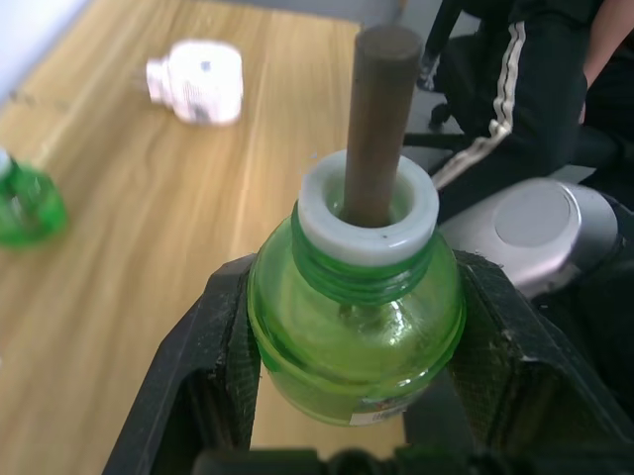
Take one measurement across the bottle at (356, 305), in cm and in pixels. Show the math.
Real span ≈ 4.7 cm
Edges: (318, 165), (387, 417)
Span in the image = √((387 − 318)² + (417 − 165)²) = 261 px
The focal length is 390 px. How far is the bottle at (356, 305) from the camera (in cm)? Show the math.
Depth = focal length × real span / span in the image = 390 × 4.7 / 261 = 7.0 cm
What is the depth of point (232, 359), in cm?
6.2
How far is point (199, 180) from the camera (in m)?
0.274
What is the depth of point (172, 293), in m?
0.218
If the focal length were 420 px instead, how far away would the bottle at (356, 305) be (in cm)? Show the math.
Depth = focal length × real span / span in the image = 420 × 4.7 / 261 = 7.6 cm
